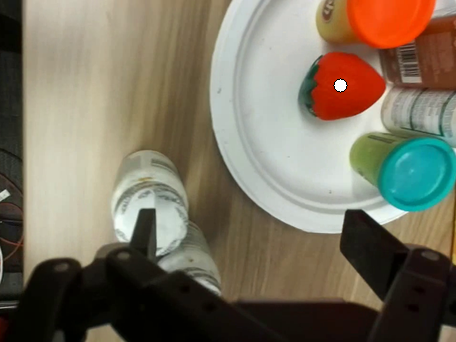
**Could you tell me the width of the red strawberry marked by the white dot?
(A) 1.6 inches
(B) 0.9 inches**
A

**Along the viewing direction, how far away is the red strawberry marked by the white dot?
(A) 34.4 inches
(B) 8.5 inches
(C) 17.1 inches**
B

